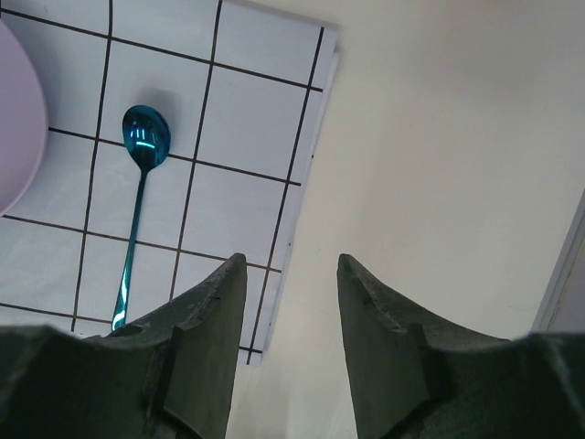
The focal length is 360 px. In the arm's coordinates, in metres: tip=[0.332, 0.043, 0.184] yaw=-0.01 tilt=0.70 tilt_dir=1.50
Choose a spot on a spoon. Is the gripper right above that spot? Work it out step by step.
Spoon: pixel (144, 127)
Spot straight below the gripper: (282, 199)
Error right in the image ≈ -0.105 m
Error up in the image ≈ 0.061 m
Image right, in the arm's axes = (cos(yaw), sin(yaw)) = (cos(-0.01), sin(-0.01)) = (1.000, -0.010)
Image up, in the arm's axes = (-sin(yaw), cos(yaw)) = (0.010, 1.000)
Move = error right * image right + error up * image up = -0.105 * (1.000, -0.010) + 0.061 * (0.010, 1.000) = (-0.104, 0.062) m
New position = tip + move = (0.332, 0.043) + (-0.104, 0.062) = (0.228, 0.105) m
Length of the move = sqrt((-0.104)^2 + 0.062^2) = 0.121 m
Lined up (within 0.02 m)? 0.121 >= 0.02, so no
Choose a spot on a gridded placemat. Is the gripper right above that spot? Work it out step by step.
Gridded placemat: pixel (236, 75)
Spot straight below the gripper: (282, 199)
Error right in the image ≈ -0.037 m
Error up in the image ≈ 0.106 m
Image right, in the arm's axes = (cos(yaw), sin(yaw)) = (cos(-0.01), sin(-0.01)) = (1.000, -0.010)
Image up, in the arm's axes = (-sin(yaw), cos(yaw)) = (0.010, 1.000)
Move = error right * image right + error up * image up = -0.037 * (1.000, -0.010) + 0.106 * (0.010, 1.000) = (-0.036, 0.106) m
New position = tip + move = (0.332, 0.043) + (-0.036, 0.106) = (0.296, 0.149) m
Length of the move = sqrt((-0.036)^2 + 0.106^2) = 0.112 m
Lined up (within 0.02 m)? 0.112 >= 0.02, so no
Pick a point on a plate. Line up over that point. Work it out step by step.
Plate: pixel (23, 107)
Spot straight below the gripper: (282, 199)
Error right in the image ≈ -0.206 m
Error up in the image ≈ 0.078 m
Image right, in the arm's axes = (cos(yaw), sin(yaw)) = (cos(-0.01), sin(-0.01)) = (1.000, -0.010)
Image up, in the arm's axes = (-sin(yaw), cos(yaw)) = (0.010, 1.000)
Move = error right * image right + error up * image up = -0.206 * (1.000, -0.010) + 0.078 * (0.010, 1.000) = (-0.205, 0.080) m
New position = tip + move = (0.332, 0.043) + (-0.205, 0.080) = (0.127, 0.123) m
Length of the move = sqrt((-0.205)^2 + 0.080^2) = 0.220 m
Lined up before the move (within 0.02 m)? 0.220 >= 0.02, so no
